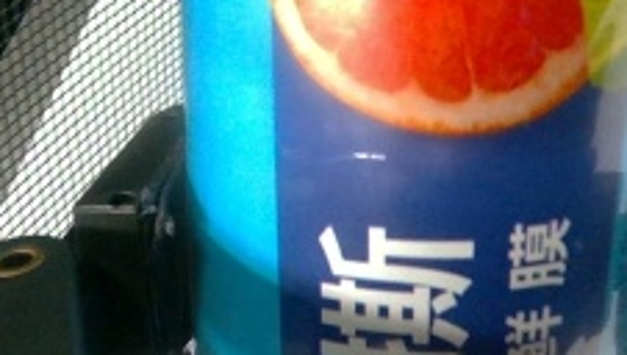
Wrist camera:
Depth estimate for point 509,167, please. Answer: Around 0.046 m.
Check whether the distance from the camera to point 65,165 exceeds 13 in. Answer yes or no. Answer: No.
